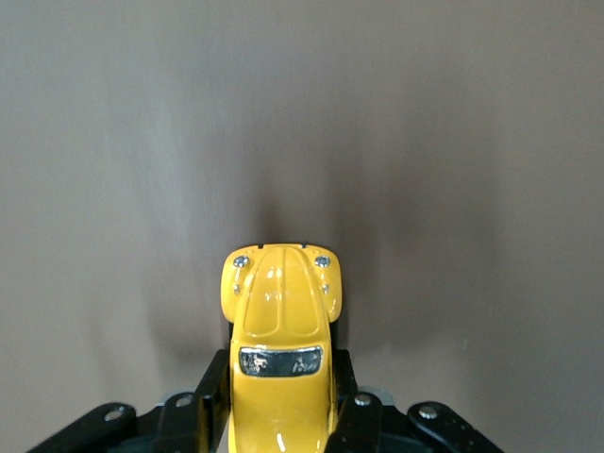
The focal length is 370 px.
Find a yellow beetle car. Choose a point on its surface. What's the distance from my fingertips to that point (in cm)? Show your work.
Where the fingertips would meet: pixel (281, 368), depth ≈ 16.4 cm
Yellow beetle car: pixel (279, 288), depth ≈ 13.6 cm
Ahead = object depth - fingertip depth = 13.6 - 16.4 = -2.8 cm
Right of the fingertips ≈ 0.1 cm
Down from the fingertips ≈ -4.1 cm
Distance = sqrt(ahead^2 + right^2 + down^2) = sqrt((-2.8)^2 + 0.1^2 + (-4.1)^2) = 5.0 cm
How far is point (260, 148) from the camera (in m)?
0.147
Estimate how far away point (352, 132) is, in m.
0.149
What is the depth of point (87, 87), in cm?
14.1
